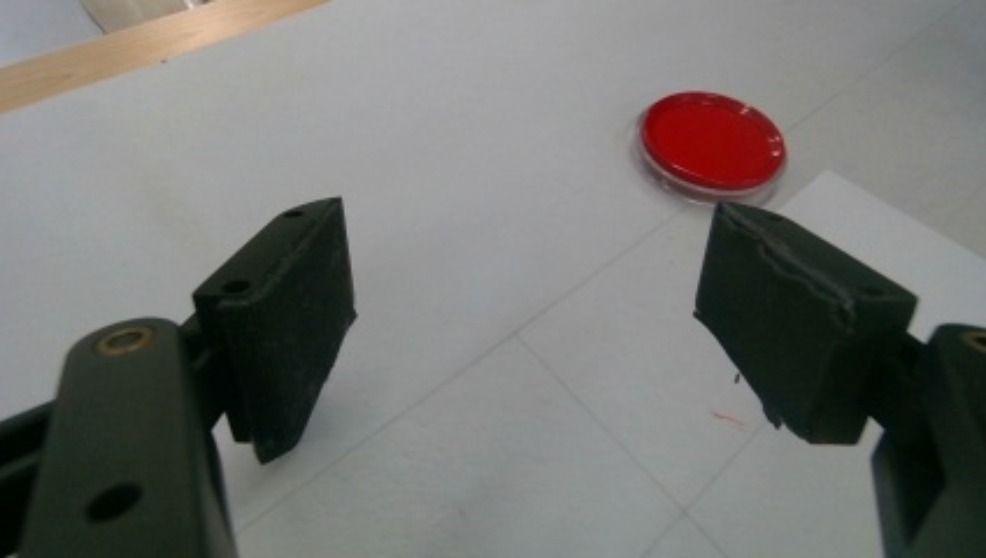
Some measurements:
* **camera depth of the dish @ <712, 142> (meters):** 0.27
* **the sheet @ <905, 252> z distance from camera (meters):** 0.25
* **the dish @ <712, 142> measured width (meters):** 0.08
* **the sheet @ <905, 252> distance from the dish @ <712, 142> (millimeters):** 107
